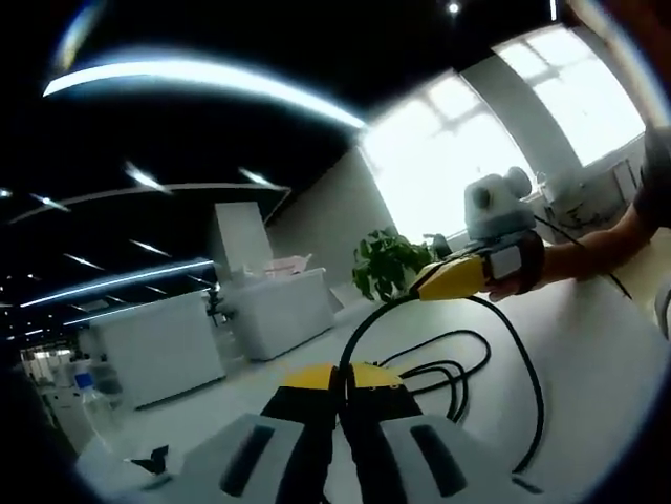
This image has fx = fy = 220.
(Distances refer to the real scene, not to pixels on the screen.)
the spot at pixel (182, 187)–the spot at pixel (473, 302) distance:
2.94 m
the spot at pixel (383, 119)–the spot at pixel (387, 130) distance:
0.19 m
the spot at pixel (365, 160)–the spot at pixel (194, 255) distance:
3.72 m
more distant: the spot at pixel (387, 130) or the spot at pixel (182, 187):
The spot at pixel (387, 130)
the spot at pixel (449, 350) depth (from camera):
0.27 m
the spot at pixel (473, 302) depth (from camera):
0.41 m
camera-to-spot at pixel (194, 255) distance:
3.79 m
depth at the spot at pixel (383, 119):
2.45 m
